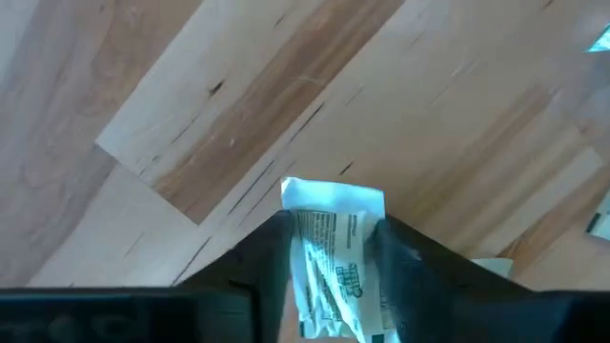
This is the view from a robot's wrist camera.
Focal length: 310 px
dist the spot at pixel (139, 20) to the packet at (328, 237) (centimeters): 8.8
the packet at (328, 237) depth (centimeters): 9.9
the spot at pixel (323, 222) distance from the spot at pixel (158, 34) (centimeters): 7.6
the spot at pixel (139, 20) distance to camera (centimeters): 9.1
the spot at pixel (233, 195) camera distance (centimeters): 10.6
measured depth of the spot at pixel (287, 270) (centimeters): 9.5
